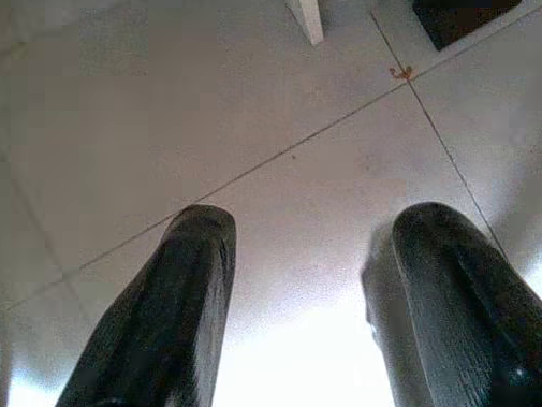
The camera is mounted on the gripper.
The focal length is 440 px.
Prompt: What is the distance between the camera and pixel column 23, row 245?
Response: I'd estimate 26.0 inches.

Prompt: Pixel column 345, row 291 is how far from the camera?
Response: I'd say 23.9 inches.

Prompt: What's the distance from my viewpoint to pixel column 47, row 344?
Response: The camera is 26.0 inches from pixel column 47, row 344.

